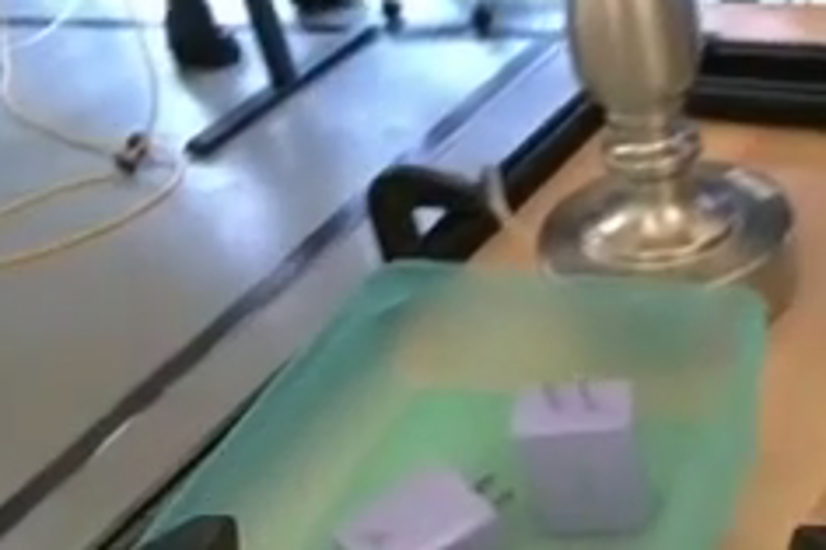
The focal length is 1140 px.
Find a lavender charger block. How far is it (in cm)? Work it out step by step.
Position in the image: (589, 499)
Edge pixels: (567, 384), (595, 532)
Apparent size = sqrt((595 - 567)^2 + (532 - 384)^2) = 151 px
Real size ≈ 6.1 cm
Depth = focal length * real size / apparent size = 1140 * 6.1 / 151 = 46.1 cm
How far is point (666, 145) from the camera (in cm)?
51.9
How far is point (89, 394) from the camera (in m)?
2.180
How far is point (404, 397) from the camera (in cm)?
54.9
